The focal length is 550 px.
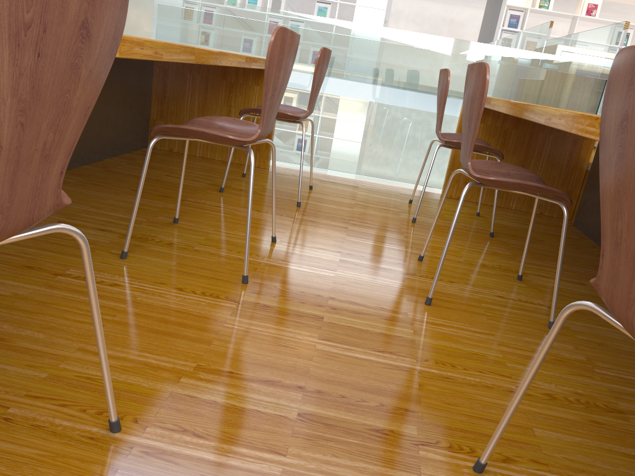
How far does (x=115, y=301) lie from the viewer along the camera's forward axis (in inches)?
52.0

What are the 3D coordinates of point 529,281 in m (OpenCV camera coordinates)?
(0.77, 0.16, 1.98)

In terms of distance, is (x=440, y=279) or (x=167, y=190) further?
(x=167, y=190)

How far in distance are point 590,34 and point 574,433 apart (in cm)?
319

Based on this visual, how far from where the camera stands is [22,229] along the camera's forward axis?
617mm

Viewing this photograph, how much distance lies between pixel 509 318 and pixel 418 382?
22.1 inches

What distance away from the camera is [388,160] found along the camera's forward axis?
328 cm

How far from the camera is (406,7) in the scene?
1218 cm

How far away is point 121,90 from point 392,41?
549cm

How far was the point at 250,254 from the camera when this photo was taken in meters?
1.78

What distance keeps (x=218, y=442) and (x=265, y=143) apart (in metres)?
2.41

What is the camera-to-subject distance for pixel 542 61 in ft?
14.7

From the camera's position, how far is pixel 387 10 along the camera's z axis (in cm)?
1045

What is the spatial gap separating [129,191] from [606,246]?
1.96 meters

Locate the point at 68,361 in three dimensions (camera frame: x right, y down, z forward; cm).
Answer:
(-48, 24, 106)

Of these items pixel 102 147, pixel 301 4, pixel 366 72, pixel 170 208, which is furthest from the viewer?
pixel 301 4

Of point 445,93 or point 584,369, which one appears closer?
point 584,369

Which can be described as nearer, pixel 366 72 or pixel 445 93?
pixel 445 93

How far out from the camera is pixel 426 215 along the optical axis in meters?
2.73

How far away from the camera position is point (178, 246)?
1.74 meters

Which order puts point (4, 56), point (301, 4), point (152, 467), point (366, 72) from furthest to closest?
point (301, 4) → point (366, 72) → point (152, 467) → point (4, 56)

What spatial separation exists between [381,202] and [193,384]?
1.93 meters

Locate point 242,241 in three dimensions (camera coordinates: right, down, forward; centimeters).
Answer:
(-26, 1, 189)
